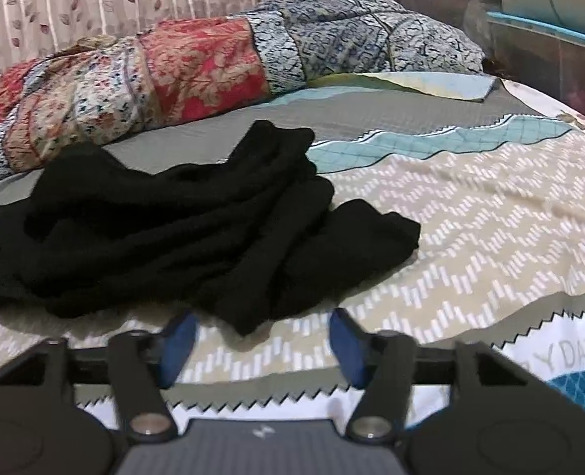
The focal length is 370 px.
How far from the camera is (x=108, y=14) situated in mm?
987

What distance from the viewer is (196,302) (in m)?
0.264

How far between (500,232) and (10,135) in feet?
2.671

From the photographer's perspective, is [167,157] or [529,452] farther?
[167,157]

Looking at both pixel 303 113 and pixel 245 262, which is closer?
pixel 245 262

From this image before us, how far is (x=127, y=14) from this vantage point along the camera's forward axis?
1.011 metres

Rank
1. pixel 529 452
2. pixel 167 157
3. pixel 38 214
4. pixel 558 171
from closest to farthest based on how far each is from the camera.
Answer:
pixel 529 452 < pixel 38 214 < pixel 558 171 < pixel 167 157

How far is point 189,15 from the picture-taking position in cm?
109.8

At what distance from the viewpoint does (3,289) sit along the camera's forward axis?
0.835 feet

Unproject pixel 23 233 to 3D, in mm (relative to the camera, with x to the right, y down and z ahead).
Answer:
(-258, -2, 293)

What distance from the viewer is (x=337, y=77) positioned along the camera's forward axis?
68.5 cm

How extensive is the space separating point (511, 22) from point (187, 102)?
714mm

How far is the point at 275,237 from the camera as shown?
0.258 metres

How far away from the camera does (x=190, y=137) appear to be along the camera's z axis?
58.6 centimetres

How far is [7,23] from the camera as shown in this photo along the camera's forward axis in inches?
34.82

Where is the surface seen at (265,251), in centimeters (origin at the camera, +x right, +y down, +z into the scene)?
(-1.8, 0.9, 24.9)

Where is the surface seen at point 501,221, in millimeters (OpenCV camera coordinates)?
(181, -12, 287)

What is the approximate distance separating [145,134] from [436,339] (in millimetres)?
623

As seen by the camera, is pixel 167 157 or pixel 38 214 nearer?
pixel 38 214

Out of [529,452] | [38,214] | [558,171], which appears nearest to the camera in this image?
[529,452]

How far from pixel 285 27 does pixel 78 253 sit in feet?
2.110

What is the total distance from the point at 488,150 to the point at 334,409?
36.6 cm

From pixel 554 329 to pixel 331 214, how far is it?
182mm
